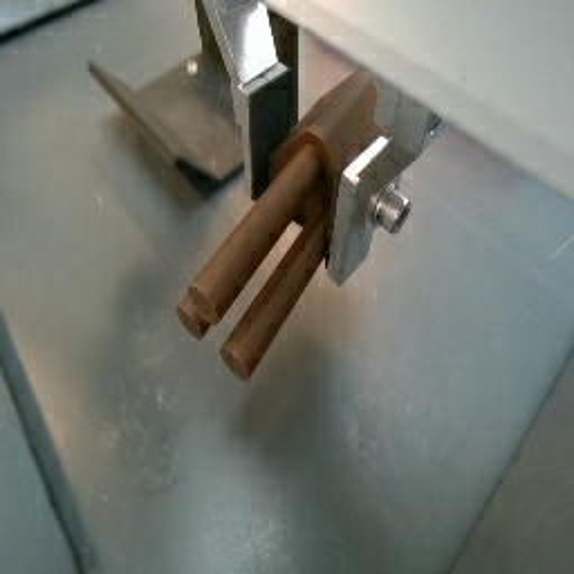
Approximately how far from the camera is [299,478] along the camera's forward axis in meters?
0.16

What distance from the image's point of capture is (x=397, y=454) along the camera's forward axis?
16.4 centimetres

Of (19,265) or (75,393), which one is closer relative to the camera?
(75,393)

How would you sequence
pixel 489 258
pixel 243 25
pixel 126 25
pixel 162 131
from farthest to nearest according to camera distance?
1. pixel 126 25
2. pixel 162 131
3. pixel 489 258
4. pixel 243 25

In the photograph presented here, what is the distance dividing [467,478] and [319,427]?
0.225 ft

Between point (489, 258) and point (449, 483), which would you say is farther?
point (489, 258)

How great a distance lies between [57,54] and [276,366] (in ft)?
1.11

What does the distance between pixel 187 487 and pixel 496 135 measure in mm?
155

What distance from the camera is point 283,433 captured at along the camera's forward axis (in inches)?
6.69

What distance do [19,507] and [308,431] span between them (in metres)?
0.12

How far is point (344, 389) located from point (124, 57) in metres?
0.32

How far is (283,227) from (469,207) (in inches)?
6.75

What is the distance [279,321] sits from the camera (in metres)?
0.12

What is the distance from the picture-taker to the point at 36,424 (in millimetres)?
176

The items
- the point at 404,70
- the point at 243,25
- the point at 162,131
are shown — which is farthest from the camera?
the point at 162,131

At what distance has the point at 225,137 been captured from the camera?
263 millimetres

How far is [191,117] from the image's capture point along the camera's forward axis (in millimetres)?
276

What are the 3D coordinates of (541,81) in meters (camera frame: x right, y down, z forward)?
(0.042, -0.025, 0.056)

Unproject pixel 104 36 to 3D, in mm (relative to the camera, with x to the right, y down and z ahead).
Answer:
(-180, -194, 356)

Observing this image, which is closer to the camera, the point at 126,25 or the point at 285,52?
the point at 285,52

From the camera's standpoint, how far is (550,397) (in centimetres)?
16.5

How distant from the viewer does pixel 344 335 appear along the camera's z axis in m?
0.19

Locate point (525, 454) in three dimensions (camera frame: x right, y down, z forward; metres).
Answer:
(0.107, 0.054, 0.152)
